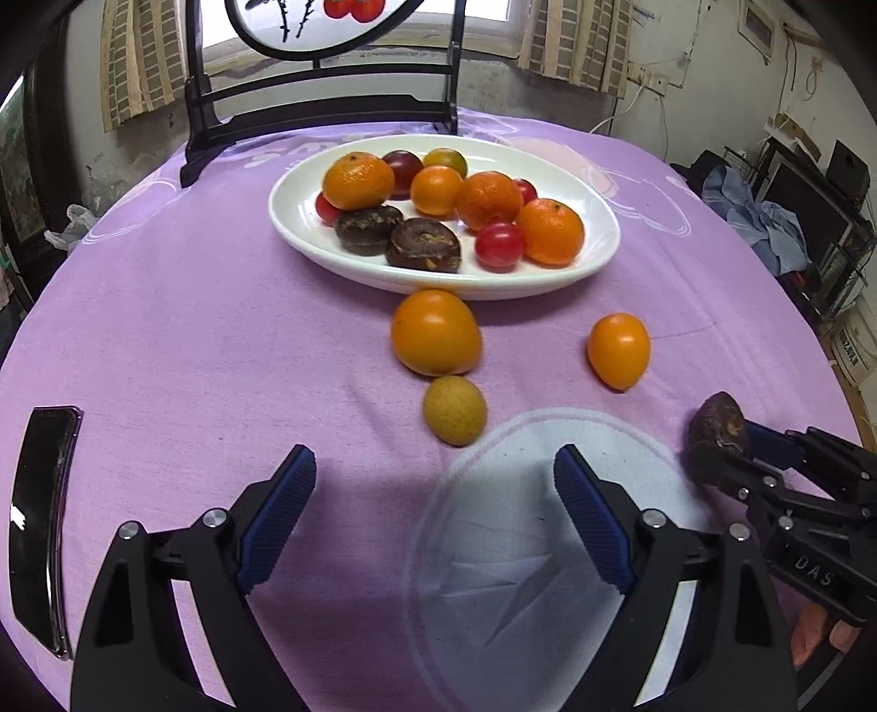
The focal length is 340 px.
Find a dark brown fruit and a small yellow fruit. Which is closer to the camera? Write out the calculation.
Dark brown fruit: pixel (421, 243), depth ~ 17.1 cm
Small yellow fruit: pixel (455, 409), depth ~ 12.6 cm
Compare the depths: 12.6 < 17.1
Closer to the camera: small yellow fruit
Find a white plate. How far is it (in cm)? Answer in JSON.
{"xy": [294, 194], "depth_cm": 21.7}
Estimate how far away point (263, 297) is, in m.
0.179
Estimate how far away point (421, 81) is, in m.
0.749
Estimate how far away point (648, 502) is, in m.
0.123
